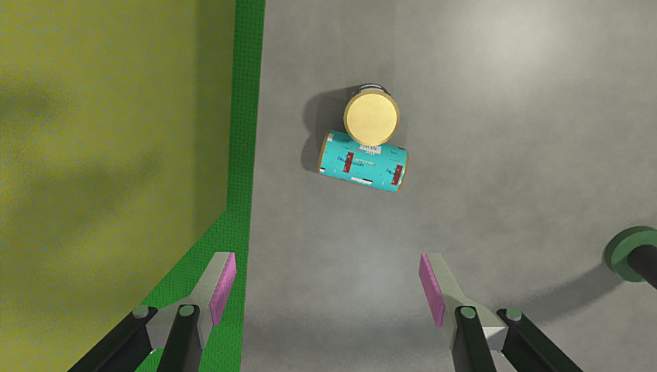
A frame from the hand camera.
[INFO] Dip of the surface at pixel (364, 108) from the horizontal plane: 0°
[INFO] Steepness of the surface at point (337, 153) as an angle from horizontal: 19°
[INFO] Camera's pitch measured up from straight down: 20°
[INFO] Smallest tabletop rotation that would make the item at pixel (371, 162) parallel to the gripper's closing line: 13°
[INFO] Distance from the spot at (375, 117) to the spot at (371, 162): 4 inches
